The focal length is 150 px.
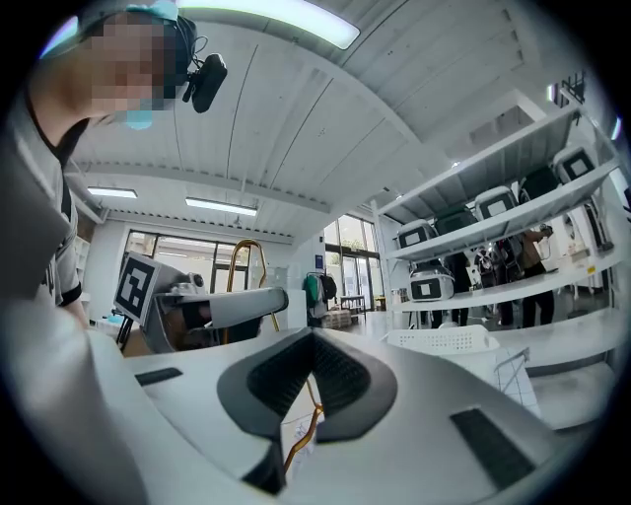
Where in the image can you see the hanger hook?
(233, 266)

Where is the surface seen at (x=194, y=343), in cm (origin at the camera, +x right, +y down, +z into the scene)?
(-12.3, 9.5, 11.4)

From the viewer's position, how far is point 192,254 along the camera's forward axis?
317.3cm

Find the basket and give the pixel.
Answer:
(444,340)

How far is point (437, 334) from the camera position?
42.1 cm

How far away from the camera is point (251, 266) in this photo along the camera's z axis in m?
3.46

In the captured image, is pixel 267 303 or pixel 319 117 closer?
pixel 267 303

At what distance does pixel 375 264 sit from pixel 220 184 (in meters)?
5.36

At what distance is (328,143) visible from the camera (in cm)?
157.2

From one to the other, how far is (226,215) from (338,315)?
3485 millimetres

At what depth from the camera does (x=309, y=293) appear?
3970 millimetres

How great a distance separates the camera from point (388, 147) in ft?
5.17

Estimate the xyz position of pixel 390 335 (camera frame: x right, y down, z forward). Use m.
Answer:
(0.320, 0.348, 0.529)

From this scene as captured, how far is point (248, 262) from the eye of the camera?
381.2 centimetres

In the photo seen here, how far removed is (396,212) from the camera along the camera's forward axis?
4.141ft

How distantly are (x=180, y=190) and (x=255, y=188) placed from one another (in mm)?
1502

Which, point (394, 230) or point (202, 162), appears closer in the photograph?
point (202, 162)

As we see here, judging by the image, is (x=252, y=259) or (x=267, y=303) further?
(x=252, y=259)

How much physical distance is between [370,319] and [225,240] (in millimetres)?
4432
